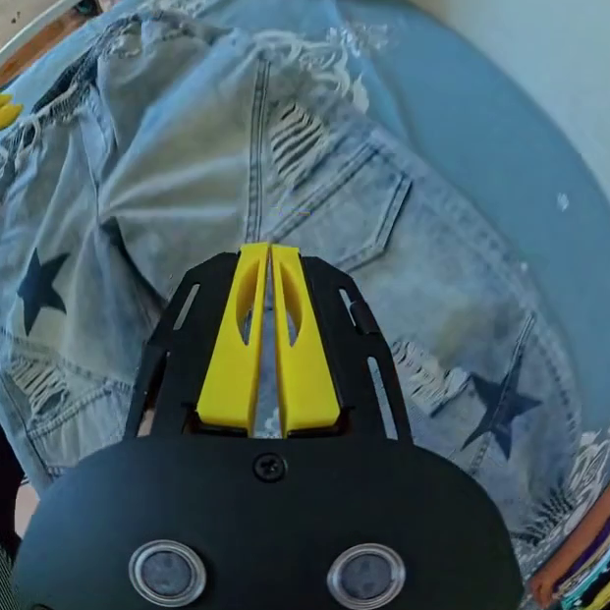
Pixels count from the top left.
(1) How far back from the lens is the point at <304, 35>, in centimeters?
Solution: 30.9
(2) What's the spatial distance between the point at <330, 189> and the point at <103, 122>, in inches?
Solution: 13.6
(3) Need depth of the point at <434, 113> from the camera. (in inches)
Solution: 11.7
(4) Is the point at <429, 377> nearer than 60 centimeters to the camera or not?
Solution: Yes.
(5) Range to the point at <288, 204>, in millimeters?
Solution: 290
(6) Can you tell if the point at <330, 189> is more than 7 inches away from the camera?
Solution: Yes.
